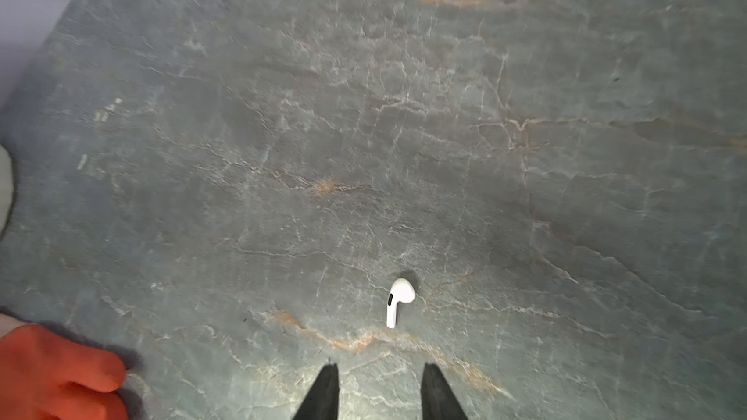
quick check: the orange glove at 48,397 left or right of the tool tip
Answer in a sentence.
Compared with the jaws, the orange glove at 48,397 is off to the left.

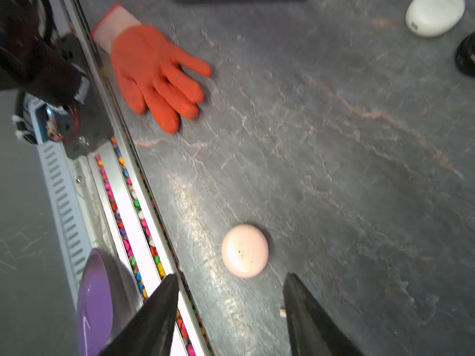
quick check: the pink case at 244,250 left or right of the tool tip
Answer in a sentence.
Compared with the jaws, the pink case at 244,250 is off to the right.

